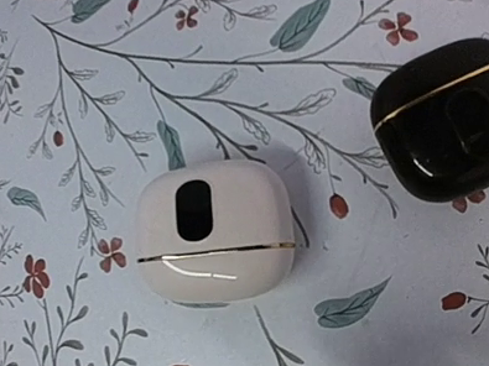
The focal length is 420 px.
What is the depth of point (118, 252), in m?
0.16
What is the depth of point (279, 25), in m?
0.15
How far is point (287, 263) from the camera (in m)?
0.13
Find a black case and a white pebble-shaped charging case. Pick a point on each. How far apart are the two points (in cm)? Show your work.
Black case: pixel (452, 141), depth ~ 10.9 cm
White pebble-shaped charging case: pixel (216, 225), depth ~ 12.4 cm
Offset across the image ~ 7.1 cm
Depth offset = 12.4 - 10.9 = 1.5 cm
Distance = sqrt(offset across the image**2 + depth offset**2) = sqrt(7.1**2 + 1.5**2) = 7.3 cm
